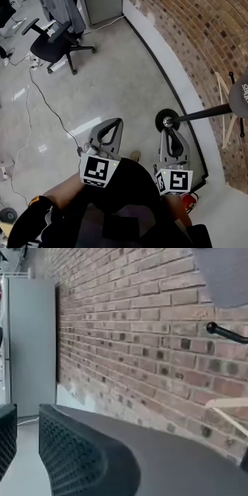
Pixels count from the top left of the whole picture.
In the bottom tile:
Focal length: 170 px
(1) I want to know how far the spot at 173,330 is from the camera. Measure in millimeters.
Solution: 764 mm.
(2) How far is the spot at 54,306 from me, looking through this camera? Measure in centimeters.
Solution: 154.9 cm.
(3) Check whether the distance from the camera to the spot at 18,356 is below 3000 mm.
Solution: Yep.
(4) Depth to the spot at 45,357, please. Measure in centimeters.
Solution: 163.4 cm.
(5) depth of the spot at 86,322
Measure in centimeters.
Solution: 126.8 cm.
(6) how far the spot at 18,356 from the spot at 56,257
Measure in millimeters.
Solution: 1173 mm.
